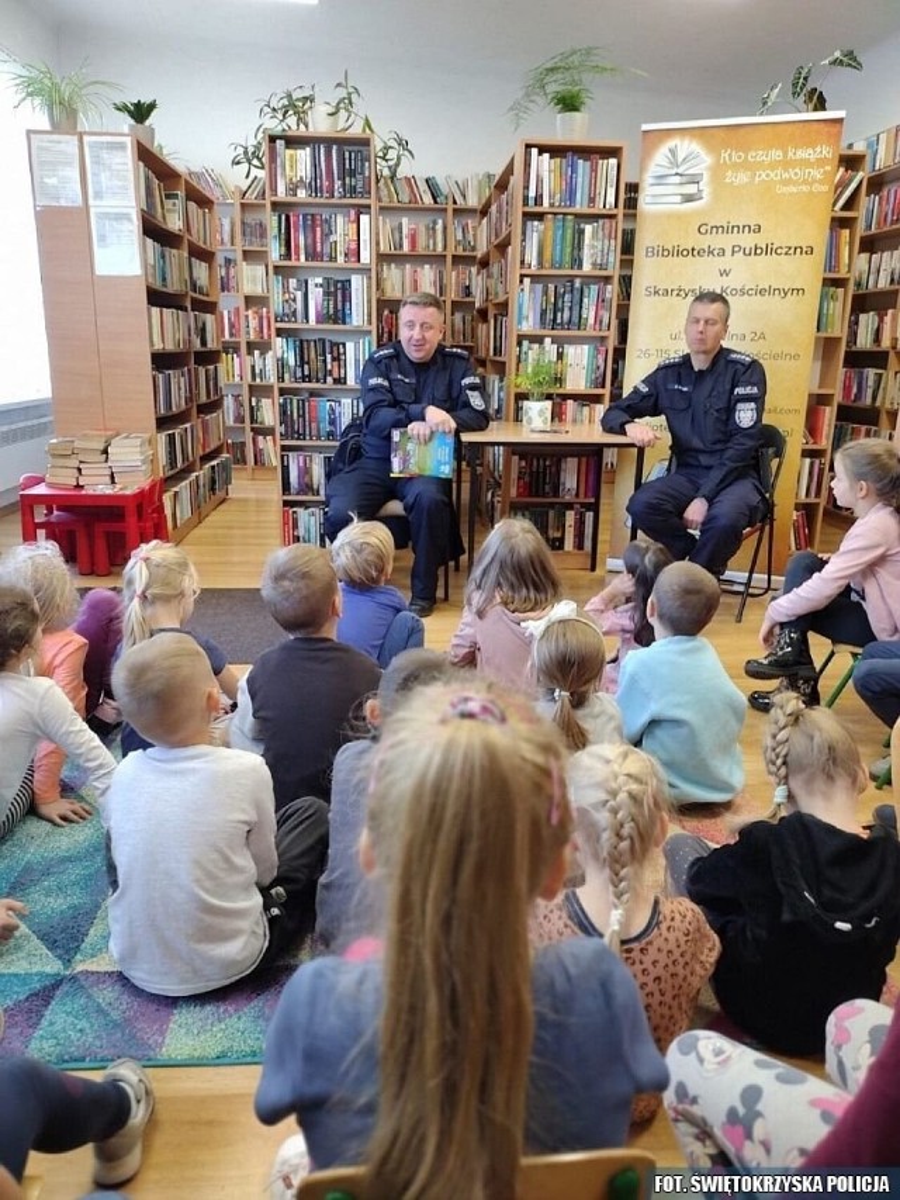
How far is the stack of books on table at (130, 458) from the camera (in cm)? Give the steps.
Edge pixels: (130, 434), (130, 490)
Physical size ≈ 28.3 cm
Size in the image = 490 - 434 = 56 px
Focal length ≈ 830 px
Distance = focal length × physical size / size in the image = 830 × 28.3 / 56 = 419.4 cm
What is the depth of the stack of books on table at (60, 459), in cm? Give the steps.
Edge pixels: (62, 437), (62, 487)
Physical size ≈ 24.5 cm
Size in the image = 487 - 437 = 50 px
Distance = focal length × physical size / size in the image = 830 × 24.5 / 50 = 406.7 cm
